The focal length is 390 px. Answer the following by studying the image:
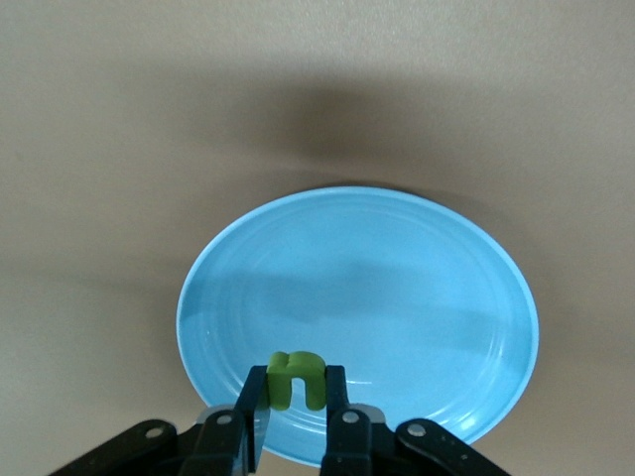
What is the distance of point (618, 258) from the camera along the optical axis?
0.20 metres

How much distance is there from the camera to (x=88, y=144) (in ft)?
0.66

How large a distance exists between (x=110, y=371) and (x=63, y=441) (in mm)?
99

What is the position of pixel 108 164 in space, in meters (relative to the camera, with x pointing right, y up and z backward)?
(-0.114, 0.042, -0.205)

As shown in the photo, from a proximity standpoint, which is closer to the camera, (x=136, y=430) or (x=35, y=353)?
(x=136, y=430)

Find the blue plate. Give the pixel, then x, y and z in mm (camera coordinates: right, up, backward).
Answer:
(428, 297), at (61, -31, -219)

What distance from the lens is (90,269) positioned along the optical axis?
23.5 cm

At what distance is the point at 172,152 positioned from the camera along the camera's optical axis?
0.20m

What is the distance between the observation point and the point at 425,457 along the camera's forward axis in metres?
0.10

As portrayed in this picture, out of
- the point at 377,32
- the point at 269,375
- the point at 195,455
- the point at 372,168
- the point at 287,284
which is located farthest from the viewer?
the point at 287,284

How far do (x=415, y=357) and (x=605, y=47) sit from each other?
18.3 centimetres

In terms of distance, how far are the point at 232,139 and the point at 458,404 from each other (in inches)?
8.13

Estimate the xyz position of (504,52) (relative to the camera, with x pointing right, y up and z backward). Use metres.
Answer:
(0.081, 0.084, -0.168)

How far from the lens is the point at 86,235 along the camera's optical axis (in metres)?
0.23

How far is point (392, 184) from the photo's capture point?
0.649 ft

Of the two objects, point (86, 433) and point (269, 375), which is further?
point (86, 433)

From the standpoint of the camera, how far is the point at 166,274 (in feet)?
0.76
